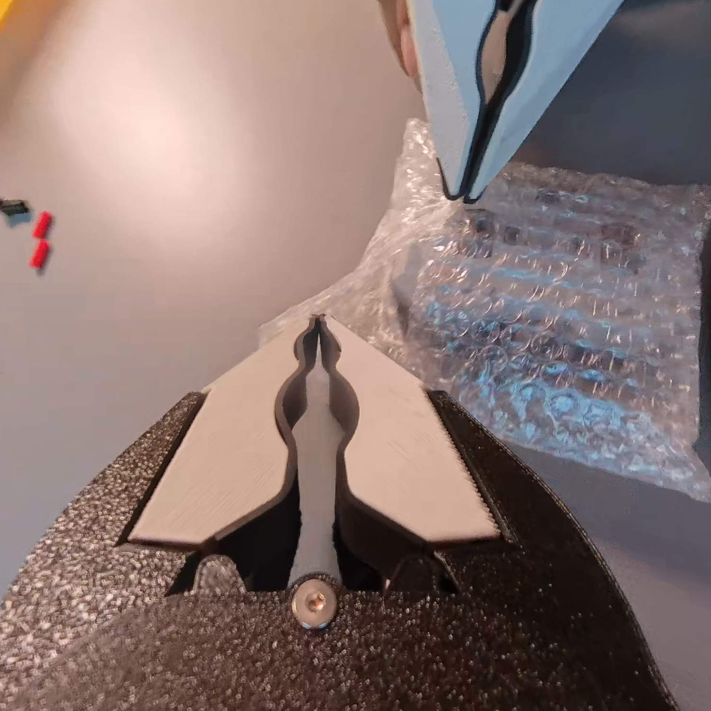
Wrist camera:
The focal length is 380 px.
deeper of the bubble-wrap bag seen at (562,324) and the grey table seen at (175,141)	The grey table
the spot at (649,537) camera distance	15.6 cm
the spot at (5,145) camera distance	21.4 cm
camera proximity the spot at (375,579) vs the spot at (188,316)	The spot at (375,579)
